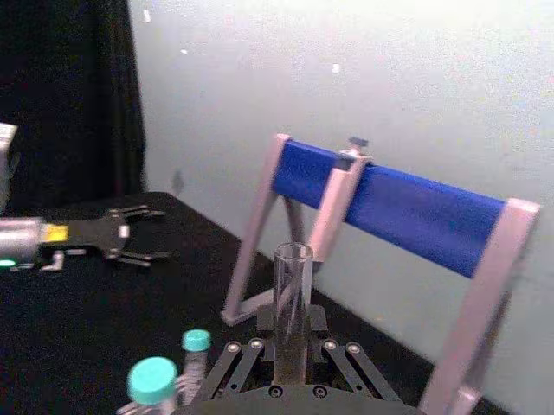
<question>How far back from the lens is pixel 27,191?
(A) 4402mm
(B) 2584mm
(C) 1517mm
(D) 890mm</question>
<answer>D</answer>
<question>Pixel 100,191 is further than pixel 56,102 by how much?
(A) 702mm
(B) 323mm
(C) 149mm</question>
<answer>C</answer>
<question>I'm wondering how far pixel 56,102 is from the open-topped tube at 291,303.
(A) 642mm
(B) 987mm
(C) 1518mm
(D) 2334mm</question>
<answer>B</answer>
<question>Who's farther from the camera here, pixel 183,267 or the open-topped tube at 291,303?
(A) pixel 183,267
(B) the open-topped tube at 291,303</question>
<answer>A</answer>
<question>Need the farther of pixel 25,300 and pixel 501,195 from the camera.
(A) pixel 501,195
(B) pixel 25,300</question>
<answer>B</answer>
<question>is pixel 132,171 closer than 660mm to the camera
(A) Yes
(B) No</question>
<answer>B</answer>
<question>How far is pixel 25,300 located from pixel 132,171?
(A) 584mm
(B) 947mm
(C) 1538mm
(D) 2496mm</question>
<answer>A</answer>
